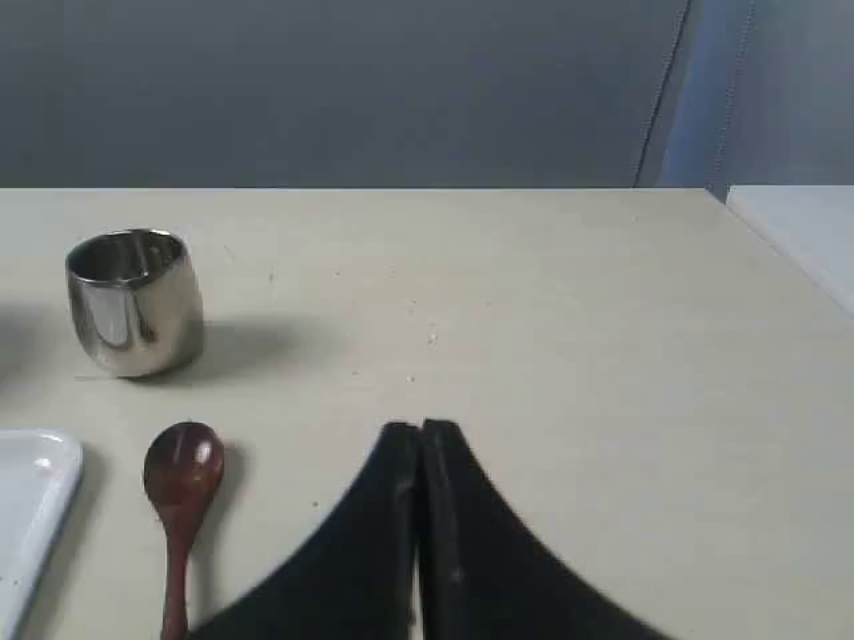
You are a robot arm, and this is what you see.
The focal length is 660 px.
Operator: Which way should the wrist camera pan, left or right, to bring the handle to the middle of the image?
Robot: Left
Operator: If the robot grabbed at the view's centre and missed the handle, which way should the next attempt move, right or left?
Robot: Left
